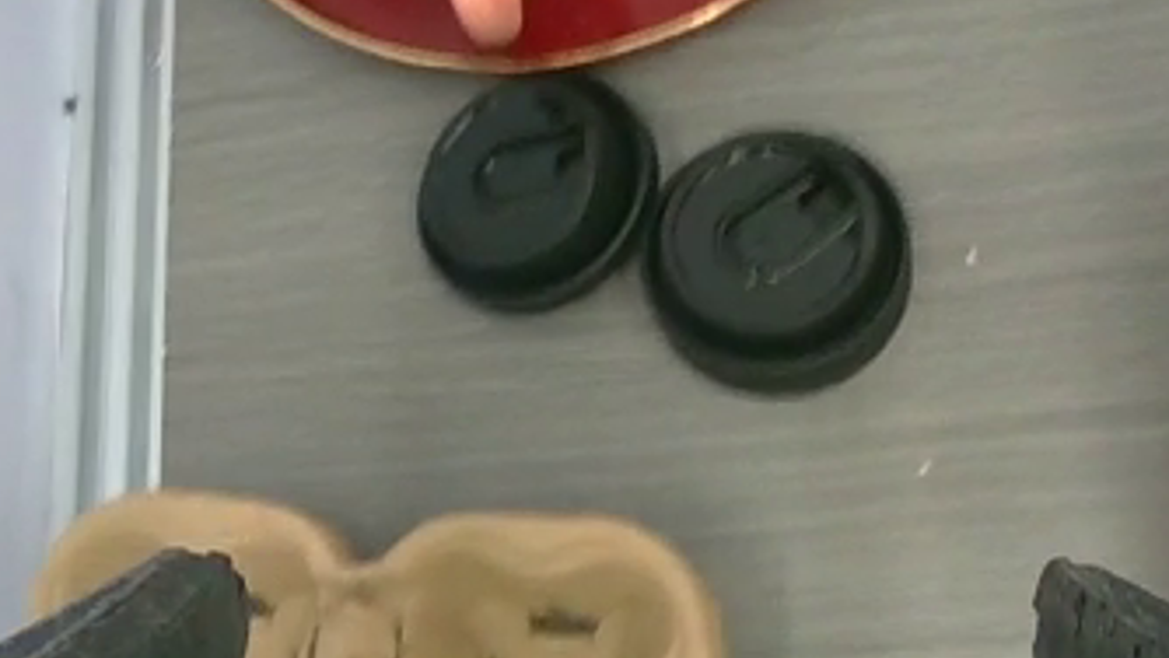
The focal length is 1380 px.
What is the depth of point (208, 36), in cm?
52.6
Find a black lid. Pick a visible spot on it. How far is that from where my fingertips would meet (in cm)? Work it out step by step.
Where the fingertips would meet: at (637, 578), depth ≈ 14.9 cm
Black lid: at (778, 264), depth ≈ 43.6 cm
Ahead = object depth - fingertip depth = 43.6 - 14.9 = 28.7 cm
Right of the fingertips ≈ 3.8 cm
Down from the fingertips ≈ -6.4 cm
Distance = sqrt(ahead^2 + right^2 + down^2) = sqrt(28.7^2 + 3.8^2 + (-6.4)^2) = 29.6 cm
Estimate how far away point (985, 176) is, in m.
0.463
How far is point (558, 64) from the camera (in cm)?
47.0
